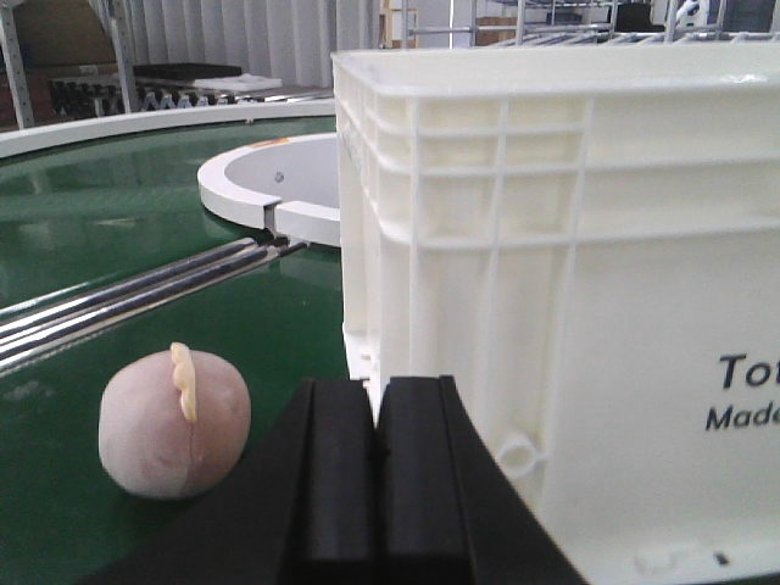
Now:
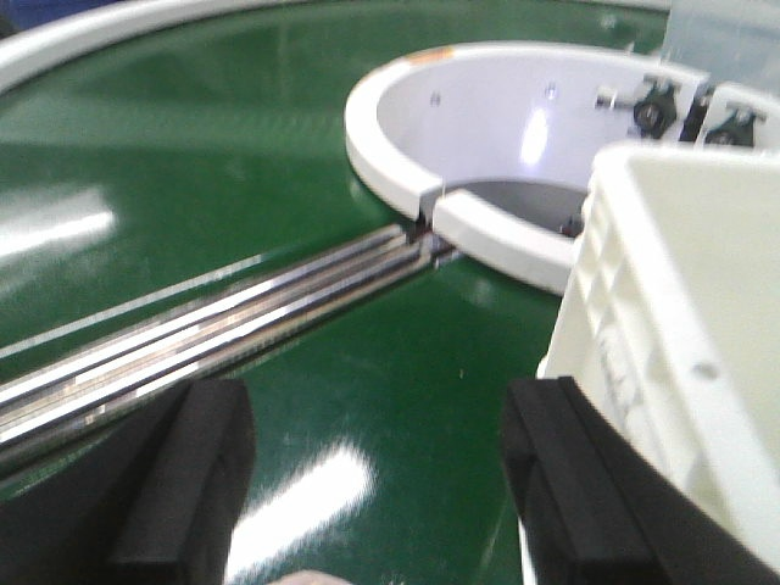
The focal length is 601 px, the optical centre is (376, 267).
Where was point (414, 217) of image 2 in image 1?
[261, 227]
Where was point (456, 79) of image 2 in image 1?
[295, 160]
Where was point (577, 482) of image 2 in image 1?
on the gripper
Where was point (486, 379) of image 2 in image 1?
[324, 301]
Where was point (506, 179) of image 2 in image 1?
hidden
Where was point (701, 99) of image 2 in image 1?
hidden
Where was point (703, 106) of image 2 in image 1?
hidden
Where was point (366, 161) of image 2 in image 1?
[217, 196]
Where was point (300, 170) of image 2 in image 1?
[161, 216]
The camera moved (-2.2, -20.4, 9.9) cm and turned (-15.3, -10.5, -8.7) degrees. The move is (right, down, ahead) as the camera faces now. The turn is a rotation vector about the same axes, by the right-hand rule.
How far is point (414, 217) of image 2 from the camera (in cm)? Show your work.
In image 1: (261, 227)
Lens distortion: small
With the camera's turn undone = (261, 227) rotated by (15.3, 10.5, 8.7) degrees = (390, 52)
Disparity in y = 52 - 217 = -165 px
Pixels from centre = 52 - 267 = -215 px
Depth = (focal length * move down - pixels from centre * move ahead) / disparity = (601 * (-20.4) - (-215) * 9.9) / (-165) = (-12260.4 - (-2128.5)) / (-165) = -10131.9 / (-165) = 61.4 cm
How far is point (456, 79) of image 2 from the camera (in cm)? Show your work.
In image 1: (295, 160)
Lens distortion: small
With the camera's turn undone = (295, 160) rotated by (15.3, 10.5, 8.7) degrees = (435, -21)
Disparity in y = -21 - 79 = -100 px
Pixels from centre = -21 - 267 = -288 px
Depth = (focal length * move down - pixels from centre * move ahead) / disparity = (601 * (-20.4) - (-288) * 9.9) / (-100) = (-12260.4 - (-2851.2)) / (-100) = -9409.2 / (-100) = 94.1 cm
